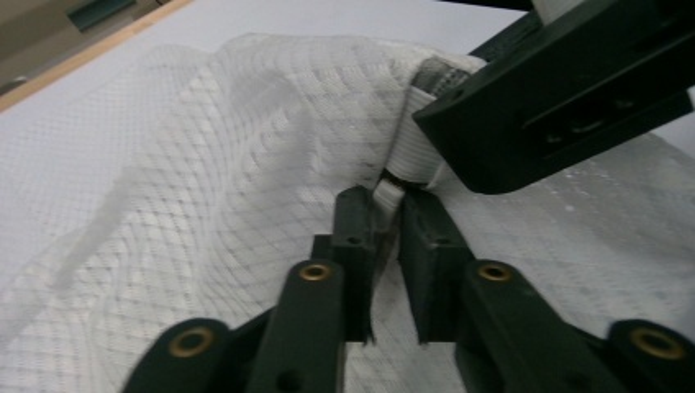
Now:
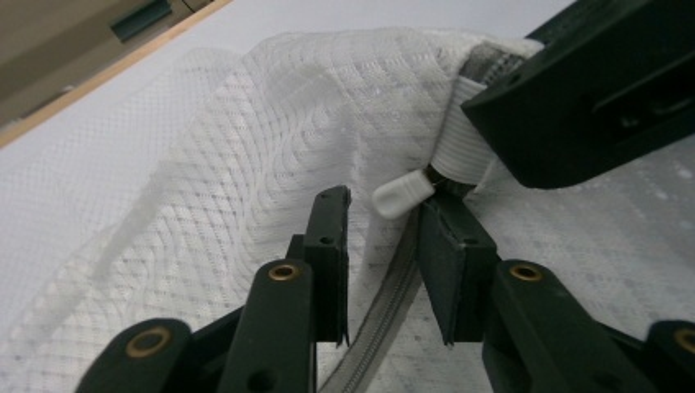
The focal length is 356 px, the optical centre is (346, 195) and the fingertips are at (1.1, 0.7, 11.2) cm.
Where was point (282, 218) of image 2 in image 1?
[249, 222]
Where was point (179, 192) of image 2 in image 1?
[145, 197]
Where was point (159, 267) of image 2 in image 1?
[124, 274]
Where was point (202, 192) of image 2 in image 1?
[168, 197]
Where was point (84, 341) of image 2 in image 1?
[44, 352]
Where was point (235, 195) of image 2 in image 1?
[201, 200]
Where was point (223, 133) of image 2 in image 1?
[189, 138]
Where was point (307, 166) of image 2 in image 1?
[265, 168]
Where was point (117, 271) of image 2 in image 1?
[80, 279]
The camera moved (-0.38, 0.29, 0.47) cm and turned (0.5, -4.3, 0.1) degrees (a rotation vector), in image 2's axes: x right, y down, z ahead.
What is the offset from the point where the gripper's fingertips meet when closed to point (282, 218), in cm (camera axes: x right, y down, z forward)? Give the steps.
In image 1: (249, 222)
Lens distortion: small
Corrected for the turn = (249, 222) rotated by (-0.5, 4.3, -0.1) degrees = (277, 225)
Shift in y = 225 − 218 = 7 px, too small to triangulate
Estimated depth ≈ 12.6 cm
Right of the camera = (x − centre x) × depth / focal length = (282 − 346) × 12.6 / 356 = -2.3 cm
Down from the camera = (y − centre y) × depth / focal length = (218 − 195) × 12.6 / 356 = 0.8 cm
From the fingertips = (right, down, depth) − fingertips = (-2.3, 0.8, 12.6) − (1.1, 0.7, 11.2) = (-3.4, 0.1, 1.4) cm
Between the fingers? maybe
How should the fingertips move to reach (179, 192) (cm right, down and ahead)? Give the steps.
In image 1: (145, 197)
Lens distortion: small
Corrected for the turn = (145, 197) rotated by (-0.5, 4.3, -0.1) degrees = (179, 200)
Shift in y = 200 − 192 = 8 px, too small to triangulate
Estimated depth ≈ 16.0 cm
Right of the camera = (x − centre x) × depth / focal length = (179 − 346) × 16.0 / 356 = -7.5 cm
Down from the camera = (y − centre y) × depth / focal length = (192 − 195) × 16.0 / 356 = -0.1 cm
From the fingertips = (right, down, depth) − fingertips = (-7.5, -0.1, 16.0) − (1.1, 0.7, 11.2) = (-8.6, -0.8, 4.8) cm
Between the fingers? no
